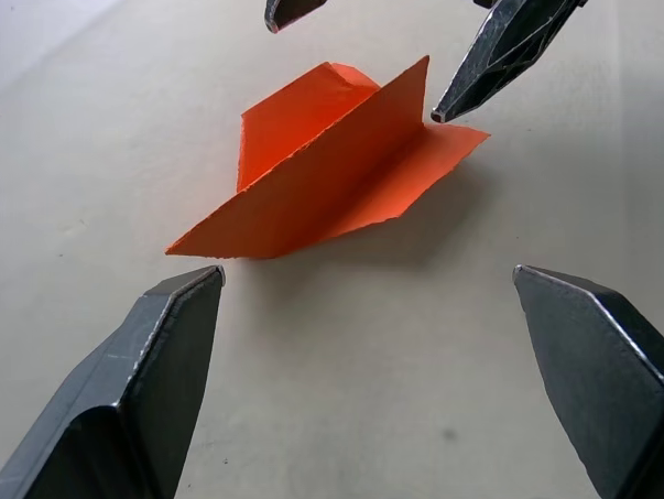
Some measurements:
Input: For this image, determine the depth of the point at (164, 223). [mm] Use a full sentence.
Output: The distance from the camera to the point at (164, 223) is 171 millimeters.
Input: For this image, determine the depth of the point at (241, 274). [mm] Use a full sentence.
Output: The distance from the camera to the point at (241, 274) is 162 millimeters.
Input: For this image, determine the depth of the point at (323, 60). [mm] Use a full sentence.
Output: The distance from the camera to the point at (323, 60) is 237 millimeters.
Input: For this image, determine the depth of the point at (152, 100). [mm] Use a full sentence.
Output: The distance from the camera to the point at (152, 100) is 208 millimeters.
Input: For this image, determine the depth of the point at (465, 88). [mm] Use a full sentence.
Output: The distance from the camera to the point at (465, 88) is 127 millimeters.
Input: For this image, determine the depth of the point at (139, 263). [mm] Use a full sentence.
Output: The distance from the camera to the point at (139, 263) is 160 millimeters.
